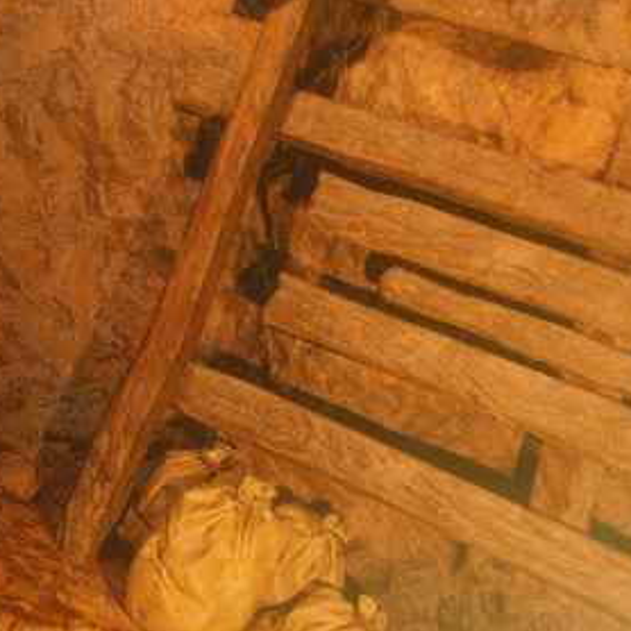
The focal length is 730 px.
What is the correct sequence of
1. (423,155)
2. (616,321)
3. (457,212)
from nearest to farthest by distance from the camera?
(616,321) < (423,155) < (457,212)

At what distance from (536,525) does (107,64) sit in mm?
3167

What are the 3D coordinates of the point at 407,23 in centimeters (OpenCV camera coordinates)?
(40, -133, 348)

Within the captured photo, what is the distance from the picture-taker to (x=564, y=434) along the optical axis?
302cm

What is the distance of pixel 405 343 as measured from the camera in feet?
10.5

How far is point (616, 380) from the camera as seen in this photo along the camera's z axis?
301 centimetres

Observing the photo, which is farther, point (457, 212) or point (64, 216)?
point (64, 216)

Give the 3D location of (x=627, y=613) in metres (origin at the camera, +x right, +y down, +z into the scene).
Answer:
(1.21, 1.18, 2.89)

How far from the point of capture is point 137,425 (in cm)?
318

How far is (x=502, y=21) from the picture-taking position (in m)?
3.25

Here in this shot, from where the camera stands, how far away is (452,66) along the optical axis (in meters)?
3.47

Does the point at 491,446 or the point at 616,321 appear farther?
the point at 491,446

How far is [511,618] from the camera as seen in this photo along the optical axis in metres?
3.52

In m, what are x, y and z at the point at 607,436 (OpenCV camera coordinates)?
(1.15, 0.50, 2.99)

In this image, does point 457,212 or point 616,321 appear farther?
point 457,212

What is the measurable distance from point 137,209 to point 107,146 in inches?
15.0

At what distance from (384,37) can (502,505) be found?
2188mm

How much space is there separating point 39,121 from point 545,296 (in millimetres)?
2853

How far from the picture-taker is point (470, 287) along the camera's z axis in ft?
11.3

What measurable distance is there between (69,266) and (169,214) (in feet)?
2.13

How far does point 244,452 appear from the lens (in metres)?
3.97

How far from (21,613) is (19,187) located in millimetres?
2575

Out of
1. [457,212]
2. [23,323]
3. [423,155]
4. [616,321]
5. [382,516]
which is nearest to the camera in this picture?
[616,321]
